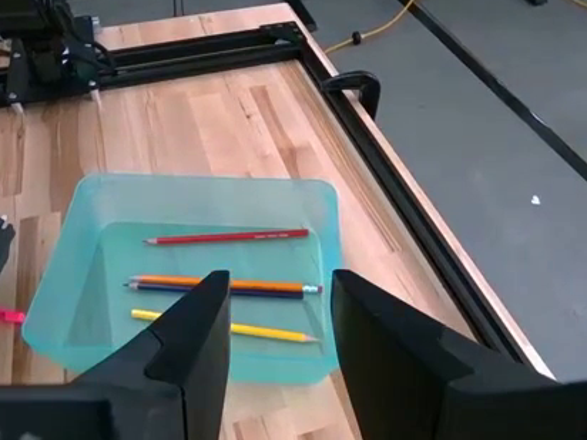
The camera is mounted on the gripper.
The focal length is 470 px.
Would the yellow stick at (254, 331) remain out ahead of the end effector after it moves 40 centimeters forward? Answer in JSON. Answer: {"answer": false}
